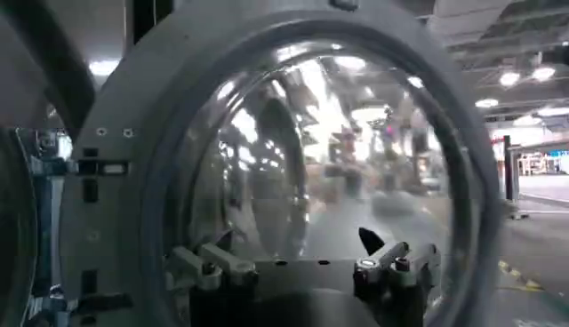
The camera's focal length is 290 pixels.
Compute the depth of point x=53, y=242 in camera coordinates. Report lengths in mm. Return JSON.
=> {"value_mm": 250}
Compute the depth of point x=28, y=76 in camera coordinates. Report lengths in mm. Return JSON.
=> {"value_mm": 239}
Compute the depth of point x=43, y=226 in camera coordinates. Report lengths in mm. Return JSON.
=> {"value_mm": 244}
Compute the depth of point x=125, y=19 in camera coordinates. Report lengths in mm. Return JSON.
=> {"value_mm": 330}
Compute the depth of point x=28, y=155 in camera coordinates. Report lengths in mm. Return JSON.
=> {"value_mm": 237}
